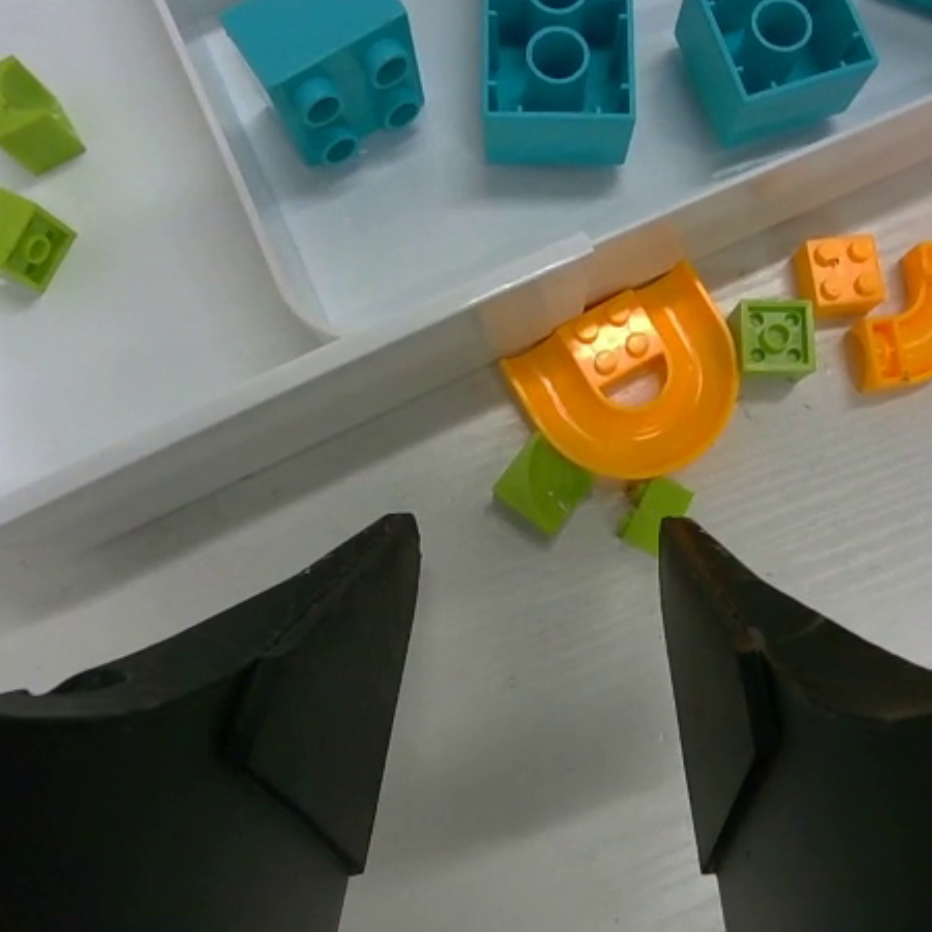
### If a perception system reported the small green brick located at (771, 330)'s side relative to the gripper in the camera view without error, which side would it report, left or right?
Right.

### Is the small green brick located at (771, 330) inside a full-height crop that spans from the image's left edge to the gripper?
No.

